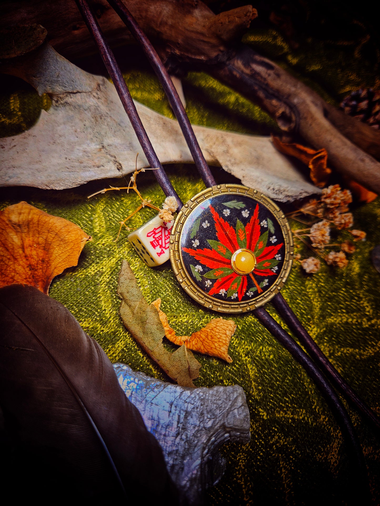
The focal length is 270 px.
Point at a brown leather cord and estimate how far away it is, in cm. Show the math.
Pixel: (210, 180)
Edges: (82, 0), (366, 503)
Span in the image = sqrt((366 - 82)**2 + (503 - 0)**2) = 578 px
Real span ~ 22.1 cm
Depth = focal length * real span / span in the image = 270 * 22.1 / 578 = 10.3 cm
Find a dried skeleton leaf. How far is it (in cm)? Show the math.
Pixel: (153, 331)
Edges: (118, 276), (192, 386)
Span in the image = sqrt((192 - 118)**2 + (386 - 276)**2) = 133 px
Real span ~ 4.8 cm
Depth = focal length * real span / span in the image = 270 * 4.8 / 133 = 9.7 cm
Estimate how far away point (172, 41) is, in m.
0.108
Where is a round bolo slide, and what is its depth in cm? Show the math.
Pixel: (231, 248)
Edges: (216, 186), (246, 311)
Span in the image = sqrt((246 - 216)**2 + (311 - 186)**2) = 129 px
Real span ~ 5.0 cm
Depth = focal length * real span / span in the image = 270 * 5.0 / 129 = 10.5 cm
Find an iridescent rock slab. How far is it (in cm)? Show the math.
Pixel: (189, 426)
Edges: (119, 363), (224, 469)
Span in the image = sqrt((224 - 119)**2 + (469 - 363)**2) = 149 px
Real span ~ 5.1 cm
Depth = focal length * real span / span in the image = 270 * 5.1 / 149 = 9.2 cm
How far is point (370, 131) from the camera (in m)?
0.118
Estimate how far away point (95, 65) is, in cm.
10.7
